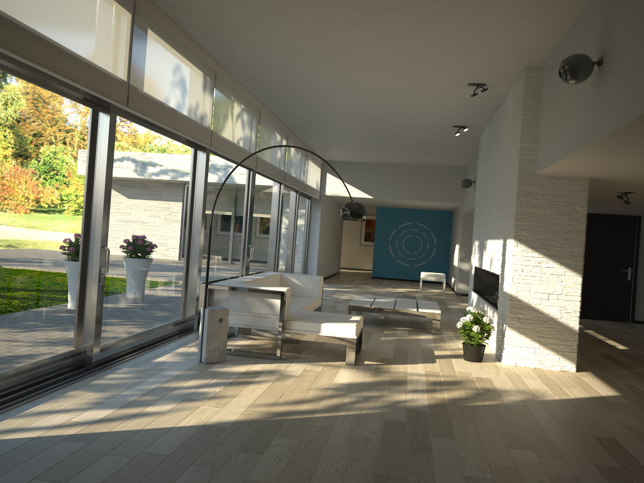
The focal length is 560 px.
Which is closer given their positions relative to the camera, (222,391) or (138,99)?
(222,391)

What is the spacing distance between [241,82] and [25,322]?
4250 mm

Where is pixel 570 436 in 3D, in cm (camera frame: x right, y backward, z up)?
(161, -361, -131)

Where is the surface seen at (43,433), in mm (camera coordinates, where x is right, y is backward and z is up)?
(-1523, -3046, -1085)

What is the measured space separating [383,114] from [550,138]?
3.57 meters

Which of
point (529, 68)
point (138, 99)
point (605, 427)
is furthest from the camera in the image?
point (529, 68)

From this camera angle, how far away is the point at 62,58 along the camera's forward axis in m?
3.61

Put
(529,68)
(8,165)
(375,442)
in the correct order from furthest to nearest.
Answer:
(529,68)
(8,165)
(375,442)

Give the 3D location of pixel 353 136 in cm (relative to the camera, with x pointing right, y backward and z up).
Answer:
(57, -1029, 180)

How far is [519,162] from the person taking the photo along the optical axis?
569cm

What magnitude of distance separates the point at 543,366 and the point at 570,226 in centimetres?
144

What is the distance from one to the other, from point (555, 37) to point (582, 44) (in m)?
0.68

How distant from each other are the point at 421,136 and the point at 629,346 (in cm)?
461

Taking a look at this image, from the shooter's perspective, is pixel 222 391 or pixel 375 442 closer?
pixel 375 442

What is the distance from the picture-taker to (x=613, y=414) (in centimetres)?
419

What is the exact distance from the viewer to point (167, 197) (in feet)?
18.6

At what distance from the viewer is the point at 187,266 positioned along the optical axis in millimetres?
6276

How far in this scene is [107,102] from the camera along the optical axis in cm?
443

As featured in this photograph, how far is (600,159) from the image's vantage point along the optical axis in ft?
14.7

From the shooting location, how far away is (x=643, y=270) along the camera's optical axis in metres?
10.1

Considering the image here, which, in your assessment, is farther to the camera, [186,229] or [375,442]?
[186,229]

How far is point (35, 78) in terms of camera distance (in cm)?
372

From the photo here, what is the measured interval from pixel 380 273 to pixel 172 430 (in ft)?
46.0
